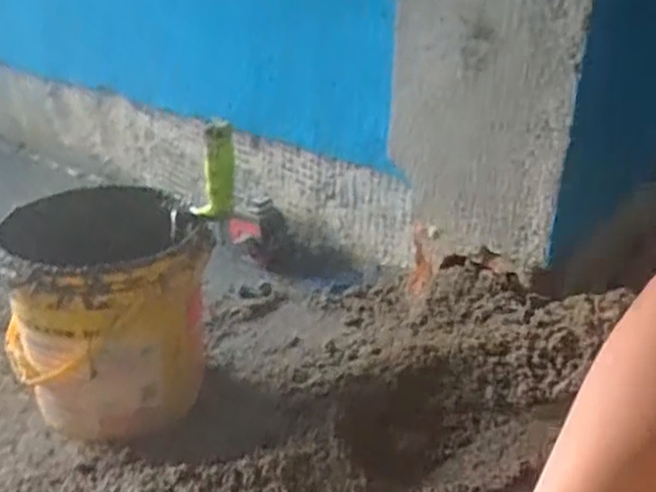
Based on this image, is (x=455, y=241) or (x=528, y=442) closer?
(x=528, y=442)

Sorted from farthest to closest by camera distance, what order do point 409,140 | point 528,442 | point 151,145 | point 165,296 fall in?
1. point 151,145
2. point 409,140
3. point 165,296
4. point 528,442

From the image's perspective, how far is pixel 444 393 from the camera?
0.78m

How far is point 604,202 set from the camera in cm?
86.0

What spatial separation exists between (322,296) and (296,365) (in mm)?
153

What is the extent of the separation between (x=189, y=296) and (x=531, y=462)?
41.2 cm

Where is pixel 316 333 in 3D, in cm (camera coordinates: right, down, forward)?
(-1.7, 13.2, 108.1)

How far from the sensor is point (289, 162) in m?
1.23

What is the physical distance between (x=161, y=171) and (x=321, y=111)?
361mm

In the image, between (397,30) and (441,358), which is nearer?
(441,358)

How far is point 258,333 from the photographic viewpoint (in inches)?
42.33

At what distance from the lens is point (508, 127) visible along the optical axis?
2.729 feet

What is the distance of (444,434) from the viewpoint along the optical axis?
29.90 inches

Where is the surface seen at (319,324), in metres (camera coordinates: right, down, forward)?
(-0.014, 0.122, 1.111)

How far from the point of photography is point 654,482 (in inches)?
14.87

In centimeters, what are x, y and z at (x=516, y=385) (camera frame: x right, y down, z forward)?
(19.9, 14.7, 75.1)

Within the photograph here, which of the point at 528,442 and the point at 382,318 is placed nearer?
the point at 528,442

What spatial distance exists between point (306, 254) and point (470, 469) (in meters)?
0.53

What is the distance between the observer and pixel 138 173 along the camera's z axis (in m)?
1.48

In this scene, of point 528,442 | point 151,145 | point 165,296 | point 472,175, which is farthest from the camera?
point 151,145

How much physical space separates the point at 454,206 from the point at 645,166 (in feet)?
0.76

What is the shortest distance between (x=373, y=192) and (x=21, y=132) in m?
1.01

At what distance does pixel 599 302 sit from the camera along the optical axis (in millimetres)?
777
